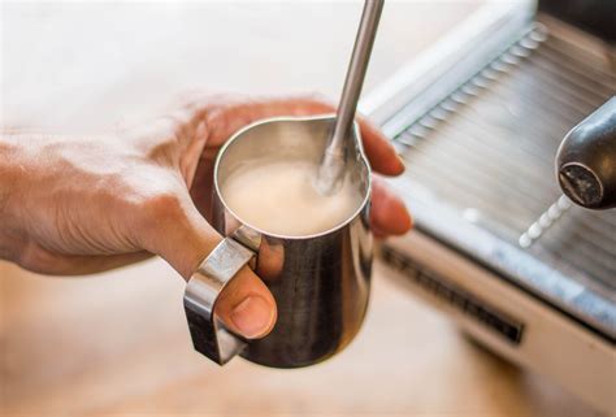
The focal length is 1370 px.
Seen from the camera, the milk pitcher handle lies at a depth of 56.3 cm.
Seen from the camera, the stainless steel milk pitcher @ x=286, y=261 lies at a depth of 58.5 cm.
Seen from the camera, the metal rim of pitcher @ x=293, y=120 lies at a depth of 64.7 cm.
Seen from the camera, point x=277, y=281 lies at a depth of 59.4 cm.
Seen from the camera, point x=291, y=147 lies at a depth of 65.5 cm.
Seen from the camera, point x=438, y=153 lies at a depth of 77.9 cm.
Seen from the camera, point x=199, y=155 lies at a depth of 73.1 cm.
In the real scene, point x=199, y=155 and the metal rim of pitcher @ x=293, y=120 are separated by 9.9 cm, point to point.
